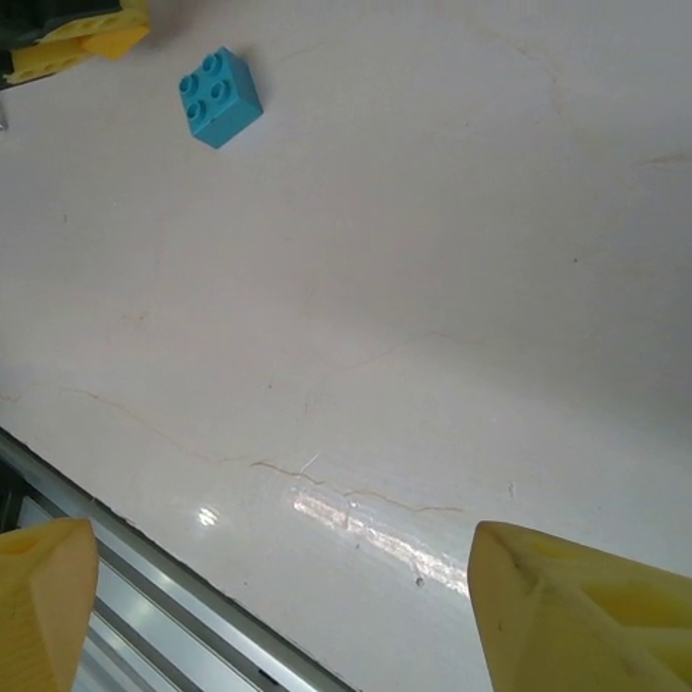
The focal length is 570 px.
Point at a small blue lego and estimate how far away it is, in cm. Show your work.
Location: (219, 97)
Edges: (196, 68), (243, 128)
Apparent size = √((243 − 196)² + (128 − 68)²) = 76 px
Actual size ≈ 3.7 cm
Depth = focal length × actual size ÷ apparent size = 570 × 3.7 ÷ 76 = 27.8 cm
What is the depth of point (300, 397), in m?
0.249
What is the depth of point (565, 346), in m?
0.189
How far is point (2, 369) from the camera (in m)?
0.393
